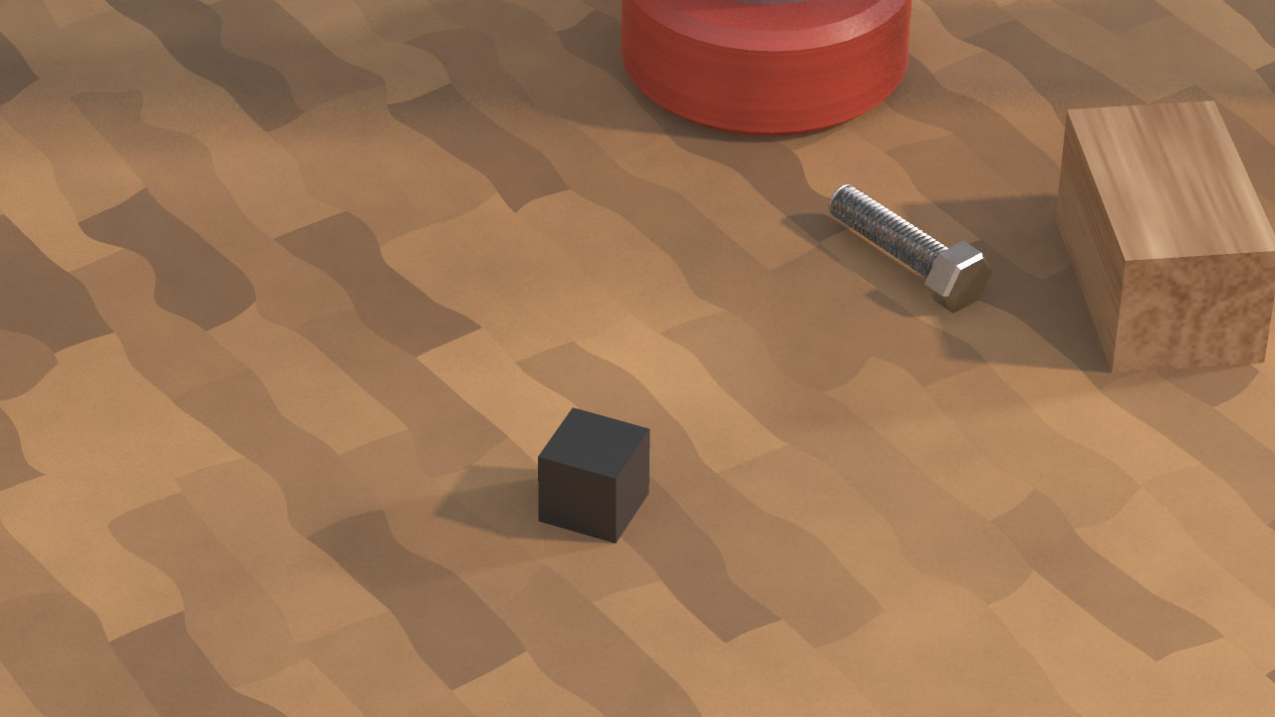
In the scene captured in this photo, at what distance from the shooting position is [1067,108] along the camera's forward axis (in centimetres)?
97.2

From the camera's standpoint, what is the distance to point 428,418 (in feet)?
2.822

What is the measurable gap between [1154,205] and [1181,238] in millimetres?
15

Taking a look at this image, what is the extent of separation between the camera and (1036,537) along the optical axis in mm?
827

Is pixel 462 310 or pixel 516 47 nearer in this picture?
pixel 462 310

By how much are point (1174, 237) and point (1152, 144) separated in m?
0.041

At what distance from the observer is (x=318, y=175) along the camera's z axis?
0.943m

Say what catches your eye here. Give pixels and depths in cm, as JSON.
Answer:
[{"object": "bolt", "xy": [916, 249], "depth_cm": 90.0}]

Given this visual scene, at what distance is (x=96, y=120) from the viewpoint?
96.3cm

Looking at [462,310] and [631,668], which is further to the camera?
[462,310]

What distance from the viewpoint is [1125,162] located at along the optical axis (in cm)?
88.8

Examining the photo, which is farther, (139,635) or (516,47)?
(516,47)

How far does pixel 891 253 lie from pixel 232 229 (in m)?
0.177

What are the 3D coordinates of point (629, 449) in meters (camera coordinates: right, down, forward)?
(-0.002, 0.022, 0.819)

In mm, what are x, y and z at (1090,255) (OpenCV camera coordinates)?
(118, -27, 892)

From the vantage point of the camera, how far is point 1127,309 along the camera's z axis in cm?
86.4

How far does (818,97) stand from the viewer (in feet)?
3.115

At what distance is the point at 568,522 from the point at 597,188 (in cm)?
14.3
